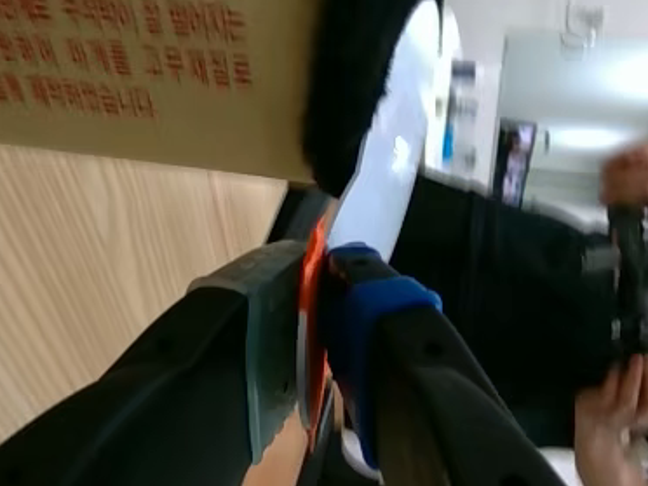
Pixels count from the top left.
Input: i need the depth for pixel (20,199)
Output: ~8.2 inches
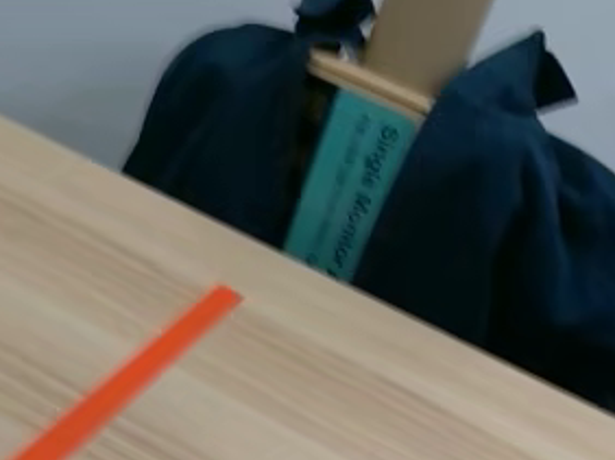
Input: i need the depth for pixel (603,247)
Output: ~26.5 inches
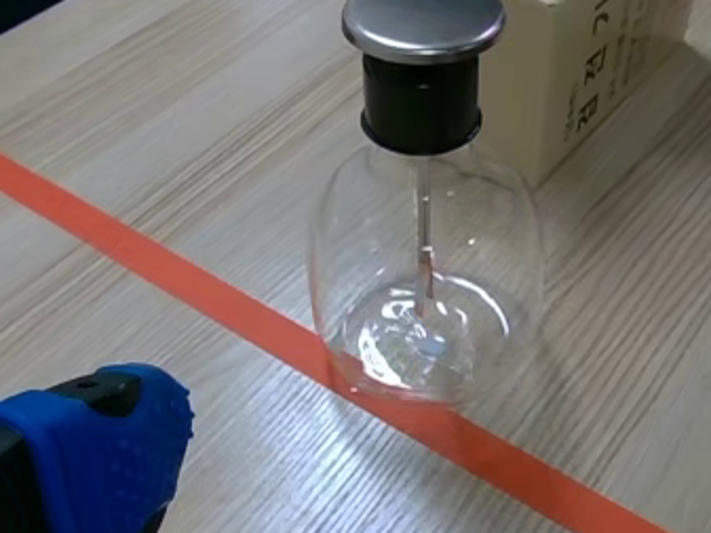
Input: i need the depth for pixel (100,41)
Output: ~21.9 inches
